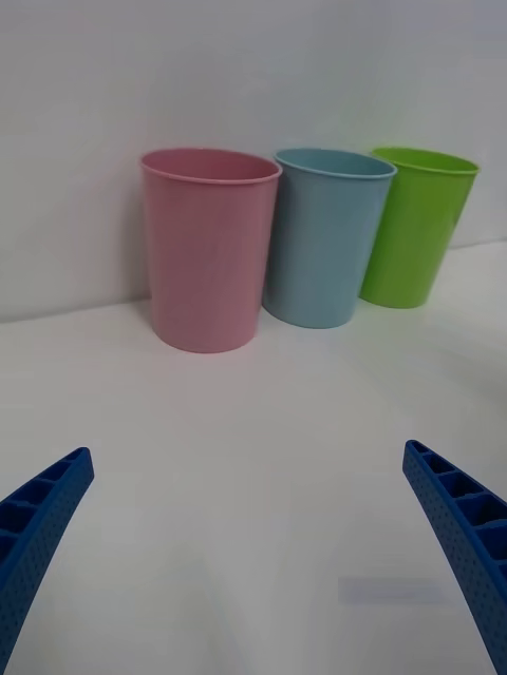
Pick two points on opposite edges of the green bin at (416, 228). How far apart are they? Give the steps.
Real span: about 25.9 cm
Edges: (413, 307), (426, 149)
Apparent span = sqrt((426 - 413)^2 + (307 - 149)^2) = 159 px
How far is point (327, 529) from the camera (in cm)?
35.2
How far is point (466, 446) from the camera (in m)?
0.449
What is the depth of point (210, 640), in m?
0.278
